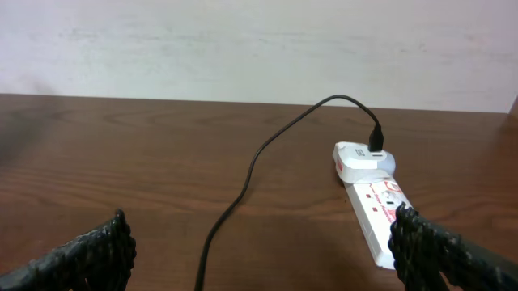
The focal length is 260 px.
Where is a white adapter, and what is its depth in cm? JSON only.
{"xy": [366, 168], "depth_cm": 32.6}
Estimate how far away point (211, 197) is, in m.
0.34
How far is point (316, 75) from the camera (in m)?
0.58
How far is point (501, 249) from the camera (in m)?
0.28
